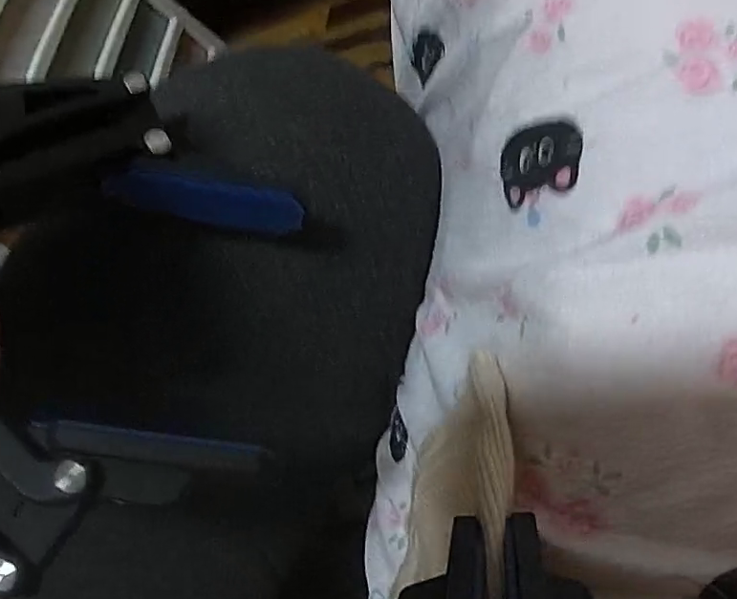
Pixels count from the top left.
From this vantage point, how far off is the surface at column 569, row 218?
Answer:
roughly 15.0 cm
delta depth the surface at column 433, row 108 vs the surface at column 502, row 432?
Answer:
roughly 10.3 cm
Tell me the distance from the camera to the surface at column 457, row 178.
Answer:
roughly 20.6 cm
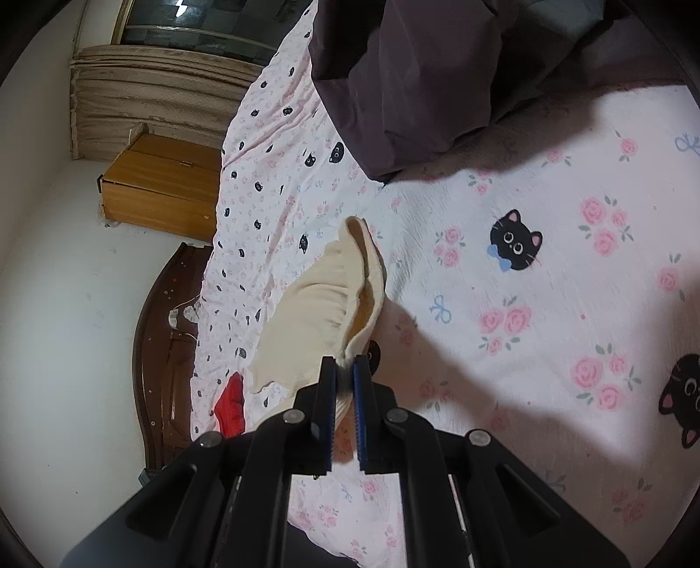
From this vantage point, how far off is the surface at column 236, row 422?
Answer:
roughly 54.6 cm
delta depth the surface at column 226, row 201 vs the surface at column 245, row 107?
Answer:
roughly 19.1 cm
Tell me the distance from the camera to the surface at column 425, row 184.
Answer:
roughly 18.2 cm
